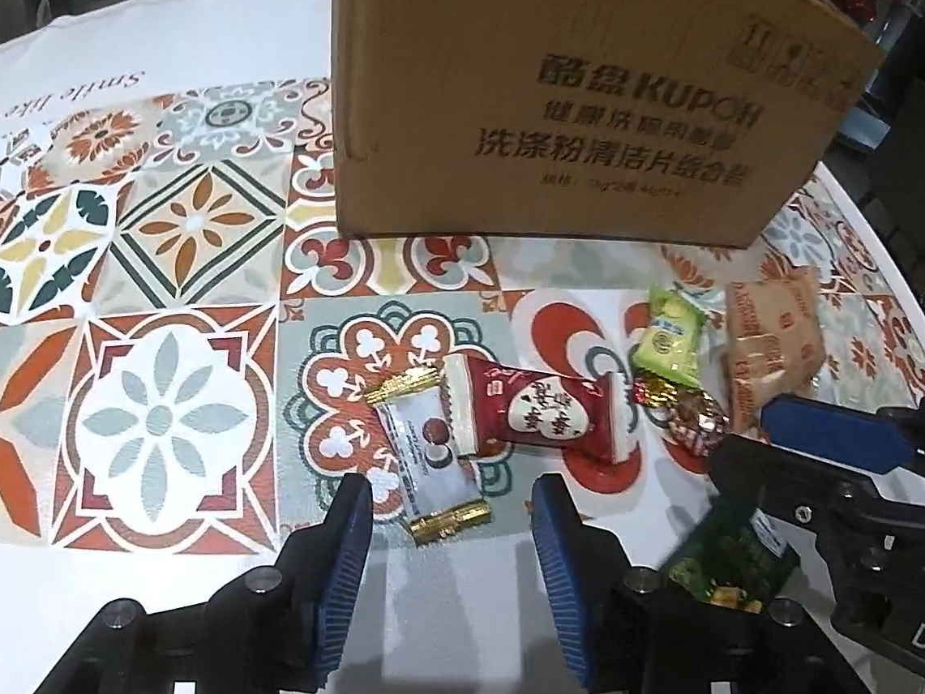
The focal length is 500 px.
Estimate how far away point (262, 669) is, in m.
0.060
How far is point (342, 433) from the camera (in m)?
0.166
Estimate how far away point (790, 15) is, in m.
0.118
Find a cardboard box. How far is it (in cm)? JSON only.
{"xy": [549, 60], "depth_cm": 14.2}
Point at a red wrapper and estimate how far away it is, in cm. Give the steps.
Position in the image: (490, 400)
Edges: (445, 403), (626, 413)
Apparent span = √((626 − 445)² + (413 − 403)²) = 181 px
Real span ≈ 6.4 cm
Depth = focal length × real span / apparent span = 500 × 6.4 / 181 = 17.7 cm
